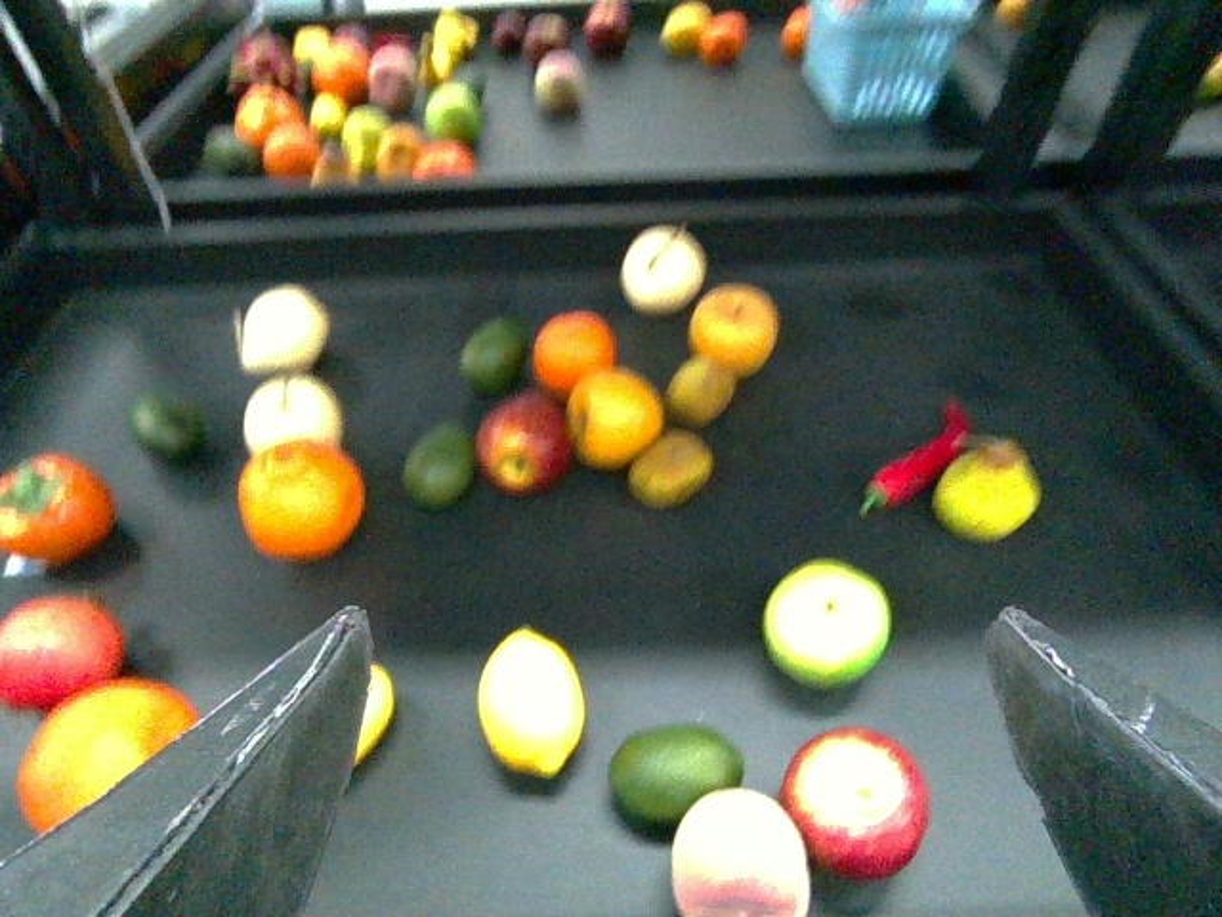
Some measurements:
Q1. What gripper opening do I need for the green apple seen at (x=829, y=610)?
[a] 14.3 cm
[b] 4.8 cm
[c] 2.7 cm
[d] 8.2 cm
A1. [d]

Q2. Of the red apple seen at (x=854, y=793) and the black shelf tray seen at (x=1117, y=438), which has the smaller depth?
[a] the black shelf tray
[b] the red apple
A2. [b]

Q3. To pick up the lemon seen at (x=531, y=705), how wide is it across?
[a] 3.1 cm
[b] 6.9 cm
A3. [b]

Q4. Judging from the image, how far is the black shelf tray seen at (x=1117, y=438) from the green apple seen at (x=829, y=610)?
[a] 39.5 cm
[b] 24.5 cm
A4. [a]

Q5. Find the true width of the red apple seen at (x=854, y=793).
[a] 23.7 cm
[b] 13.7 cm
[c] 7.9 cm
[d] 4.6 cm
A5. [c]

